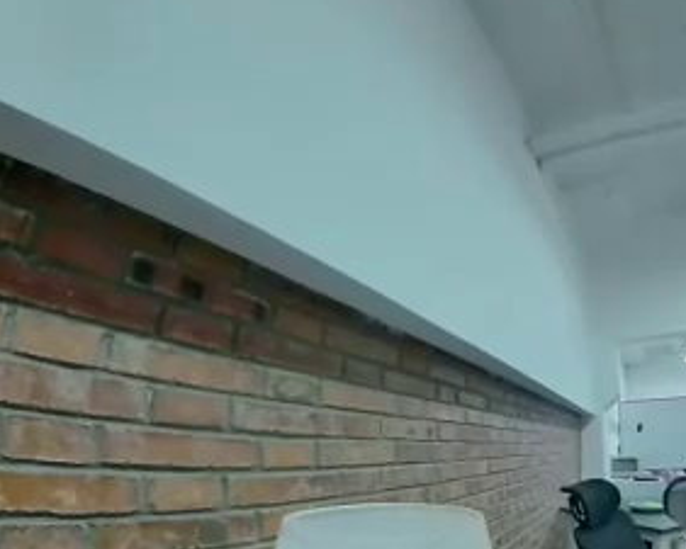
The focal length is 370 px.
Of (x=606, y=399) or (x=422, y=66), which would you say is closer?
(x=422, y=66)

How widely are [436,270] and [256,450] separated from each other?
539mm

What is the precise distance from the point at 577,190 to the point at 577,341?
51.55 inches

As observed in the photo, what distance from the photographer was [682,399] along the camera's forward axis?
2.808 metres

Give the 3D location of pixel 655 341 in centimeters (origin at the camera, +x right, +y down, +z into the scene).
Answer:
(273.2, 45.3, 247.5)

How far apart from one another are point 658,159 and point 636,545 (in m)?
2.620

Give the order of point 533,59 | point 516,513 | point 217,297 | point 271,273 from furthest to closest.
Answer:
point 533,59, point 516,513, point 271,273, point 217,297

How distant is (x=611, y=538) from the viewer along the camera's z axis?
0.799m

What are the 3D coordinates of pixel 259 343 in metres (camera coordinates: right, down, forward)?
(-0.143, 0.112, 0.636)

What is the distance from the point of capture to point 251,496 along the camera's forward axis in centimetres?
53.2

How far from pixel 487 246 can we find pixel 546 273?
798 mm

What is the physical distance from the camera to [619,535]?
0.817 meters

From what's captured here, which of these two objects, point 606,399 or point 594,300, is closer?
point 606,399

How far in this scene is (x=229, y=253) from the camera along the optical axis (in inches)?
25.39

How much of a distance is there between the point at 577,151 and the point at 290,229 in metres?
2.094

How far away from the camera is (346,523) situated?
198mm

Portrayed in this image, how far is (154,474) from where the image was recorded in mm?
453

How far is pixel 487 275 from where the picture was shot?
3.520ft

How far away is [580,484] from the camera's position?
3.256 feet

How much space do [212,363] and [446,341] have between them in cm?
56.5

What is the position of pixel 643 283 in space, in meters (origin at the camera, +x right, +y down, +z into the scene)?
(2.612, -0.075, 2.612)

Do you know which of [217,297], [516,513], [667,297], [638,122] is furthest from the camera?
[667,297]
